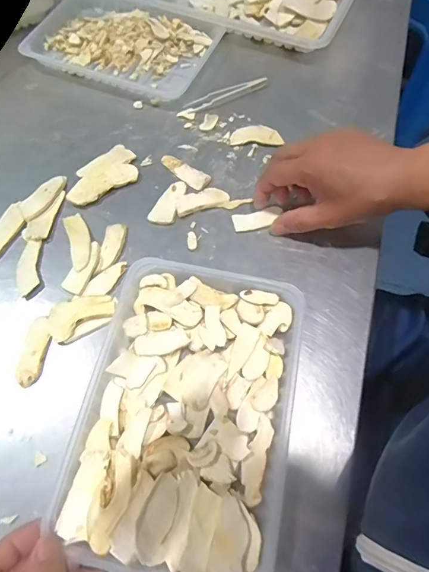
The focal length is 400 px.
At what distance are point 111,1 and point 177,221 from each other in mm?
380

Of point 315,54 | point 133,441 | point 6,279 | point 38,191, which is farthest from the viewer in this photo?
point 315,54

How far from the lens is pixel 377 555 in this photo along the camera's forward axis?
0.22 meters

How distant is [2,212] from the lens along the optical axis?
1.373 ft

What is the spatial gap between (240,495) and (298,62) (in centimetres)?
51.4

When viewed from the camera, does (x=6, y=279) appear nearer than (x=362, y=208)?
No

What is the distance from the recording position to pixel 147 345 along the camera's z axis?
34.4cm

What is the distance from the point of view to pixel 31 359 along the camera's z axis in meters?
0.35

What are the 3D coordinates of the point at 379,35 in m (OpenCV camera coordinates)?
(0.222, -0.336, 0.532)

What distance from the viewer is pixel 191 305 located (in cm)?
36.1

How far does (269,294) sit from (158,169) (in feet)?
0.64

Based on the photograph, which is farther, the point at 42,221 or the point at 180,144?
the point at 180,144

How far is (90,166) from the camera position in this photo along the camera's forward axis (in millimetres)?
432

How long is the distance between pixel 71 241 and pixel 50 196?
0.06 meters

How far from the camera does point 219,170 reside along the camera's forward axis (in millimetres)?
445

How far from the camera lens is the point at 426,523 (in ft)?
0.66

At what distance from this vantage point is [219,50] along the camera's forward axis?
544 mm

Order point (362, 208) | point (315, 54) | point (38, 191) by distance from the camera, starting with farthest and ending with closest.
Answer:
point (315, 54), point (38, 191), point (362, 208)

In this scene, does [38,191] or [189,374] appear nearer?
[189,374]

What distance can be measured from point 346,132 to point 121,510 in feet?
1.15

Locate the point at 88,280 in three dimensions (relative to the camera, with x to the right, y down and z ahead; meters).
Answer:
(-0.121, -0.005, 0.382)

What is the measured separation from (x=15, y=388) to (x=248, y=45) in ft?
1.67

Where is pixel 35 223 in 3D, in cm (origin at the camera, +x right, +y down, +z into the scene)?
(-18.3, -6.4, 40.6)
